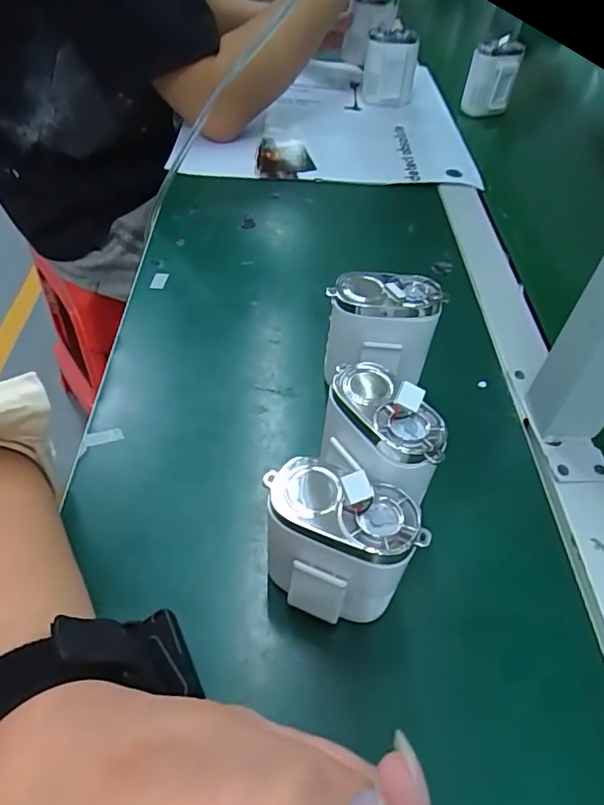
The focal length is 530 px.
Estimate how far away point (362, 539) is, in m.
0.23
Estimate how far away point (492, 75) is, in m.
0.66
